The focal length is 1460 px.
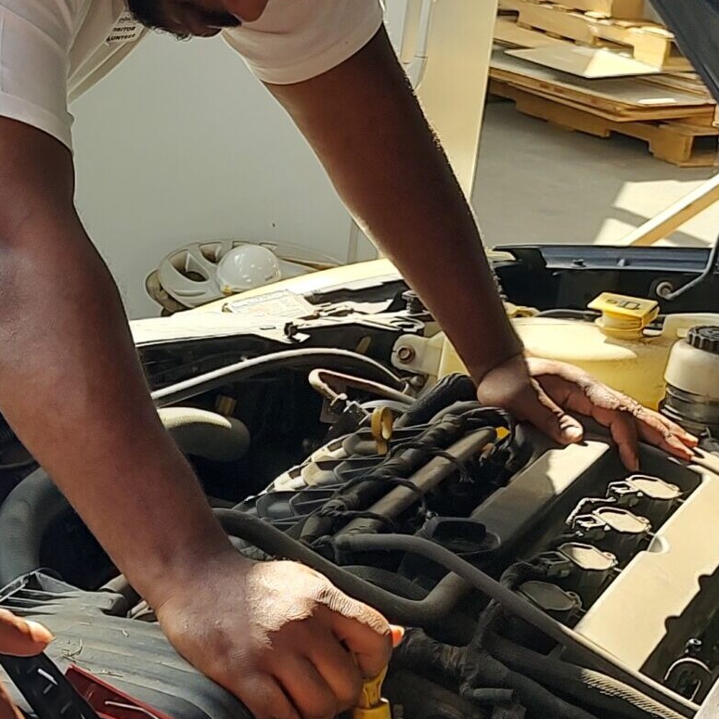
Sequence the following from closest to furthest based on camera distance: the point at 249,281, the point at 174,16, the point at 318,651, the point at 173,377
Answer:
1. the point at 318,651
2. the point at 174,16
3. the point at 173,377
4. the point at 249,281

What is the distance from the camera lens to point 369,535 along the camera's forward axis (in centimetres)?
156

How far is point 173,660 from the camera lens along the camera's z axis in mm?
1249

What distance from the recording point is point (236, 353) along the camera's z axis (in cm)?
205

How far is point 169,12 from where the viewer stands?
5.52ft

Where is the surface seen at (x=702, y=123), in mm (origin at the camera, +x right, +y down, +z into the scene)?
(1534, -1052, 6485)

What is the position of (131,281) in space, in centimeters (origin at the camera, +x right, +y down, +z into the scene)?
(-71, -24, 454)

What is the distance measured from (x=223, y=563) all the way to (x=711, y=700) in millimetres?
431

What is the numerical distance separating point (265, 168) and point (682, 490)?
2627 mm

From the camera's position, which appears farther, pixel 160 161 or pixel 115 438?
pixel 160 161

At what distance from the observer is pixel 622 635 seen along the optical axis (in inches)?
61.4

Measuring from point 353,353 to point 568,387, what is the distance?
0.31 meters

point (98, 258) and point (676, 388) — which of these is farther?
point (676, 388)

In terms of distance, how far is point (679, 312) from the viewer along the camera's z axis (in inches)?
94.3

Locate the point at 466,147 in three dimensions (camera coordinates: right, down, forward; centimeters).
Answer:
(33, -66, 454)

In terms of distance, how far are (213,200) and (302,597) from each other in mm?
3275

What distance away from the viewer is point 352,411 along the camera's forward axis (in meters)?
1.94

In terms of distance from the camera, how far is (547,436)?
194 cm

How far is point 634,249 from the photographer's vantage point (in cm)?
253

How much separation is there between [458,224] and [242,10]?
571mm

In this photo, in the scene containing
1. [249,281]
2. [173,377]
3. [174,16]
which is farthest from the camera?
[249,281]

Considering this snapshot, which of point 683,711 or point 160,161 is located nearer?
point 683,711

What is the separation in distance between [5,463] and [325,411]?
1.49ft
